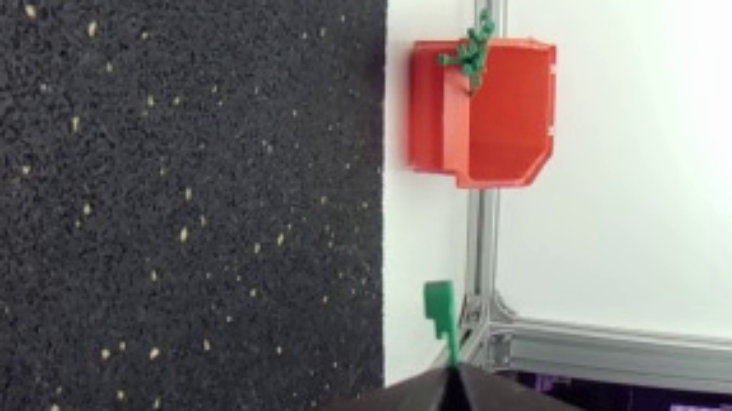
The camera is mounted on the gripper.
Query: The spot at x=669, y=302 to the spot at x=105, y=42, how far (m)? No need to be exact. Format: JSON
Result: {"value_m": 0.83}
Query: The spot at x=279, y=274 to the spot at x=623, y=215, how far (m)? No need to be exact. Format: JSON
Result: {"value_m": 0.61}
Query: The spot at x=666, y=353 to the spot at x=294, y=396, how far (m)? No need to be exact. Format: JSON
Result: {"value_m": 0.63}
Query: i need the depth for the spot at x=623, y=215
Measure in m. No need to be exact. Format: JSON
Result: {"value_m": 0.79}
Query: Is the camera more than 0.2 metres away from the spot at x=279, y=274? Format: JSON
Result: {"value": true}
Query: Please report the distance between the lens and the spot at x=669, y=302. Measure in m. No need to be exact. Format: JSON
Result: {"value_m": 0.78}
Query: distance from camera to the spot at x=133, y=75 (m)? No need to be exact. Format: JSON
Result: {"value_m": 0.24}
